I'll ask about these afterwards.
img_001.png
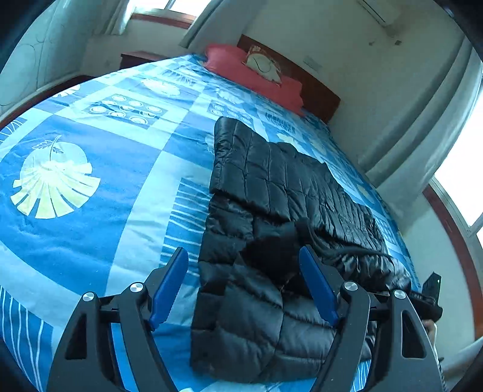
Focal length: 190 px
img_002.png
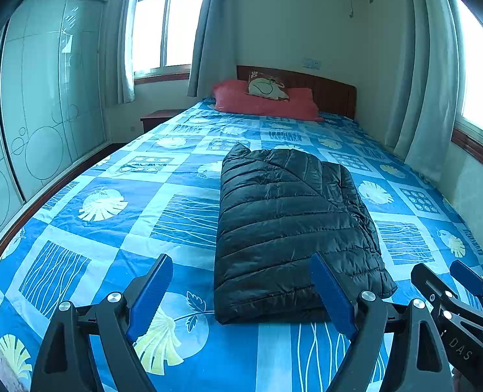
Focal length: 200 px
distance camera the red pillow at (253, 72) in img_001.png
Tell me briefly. Somewhere near 1052 millimeters.
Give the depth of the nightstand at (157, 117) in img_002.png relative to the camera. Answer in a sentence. The nightstand at (157, 117) in img_002.png sits about 1550 millimeters away.
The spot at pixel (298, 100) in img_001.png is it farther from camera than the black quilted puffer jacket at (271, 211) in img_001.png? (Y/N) Y
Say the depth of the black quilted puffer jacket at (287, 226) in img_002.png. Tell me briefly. Somewhere near 255 millimeters.
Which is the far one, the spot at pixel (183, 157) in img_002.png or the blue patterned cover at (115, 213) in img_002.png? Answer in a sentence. The spot at pixel (183, 157) in img_002.png is farther.
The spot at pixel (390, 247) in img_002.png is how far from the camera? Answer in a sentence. I'd estimate 343 millimeters.
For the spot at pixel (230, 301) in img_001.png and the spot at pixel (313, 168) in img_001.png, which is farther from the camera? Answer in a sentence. The spot at pixel (313, 168) in img_001.png is deeper.
